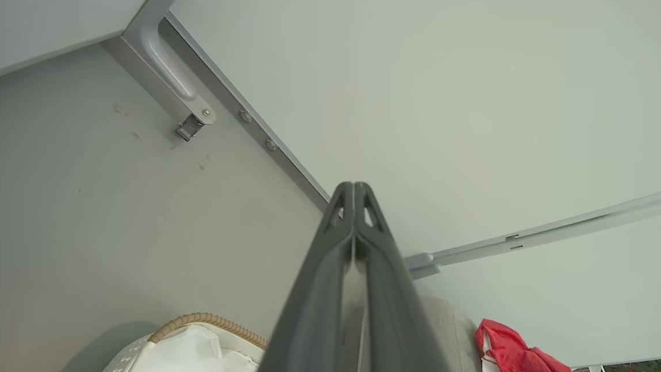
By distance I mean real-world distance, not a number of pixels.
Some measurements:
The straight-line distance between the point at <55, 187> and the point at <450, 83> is 69 centimetres.
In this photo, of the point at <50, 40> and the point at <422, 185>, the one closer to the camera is the point at <50, 40>.
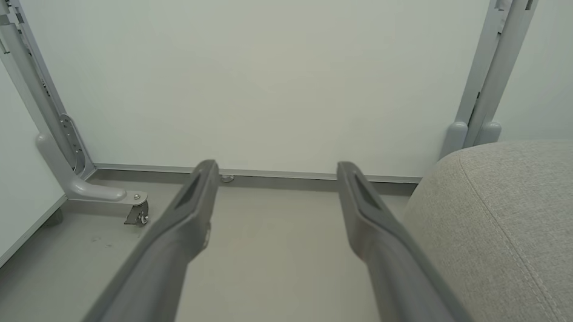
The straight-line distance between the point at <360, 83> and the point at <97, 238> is 73 centimetres.
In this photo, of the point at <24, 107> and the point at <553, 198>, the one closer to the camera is the point at <553, 198>.
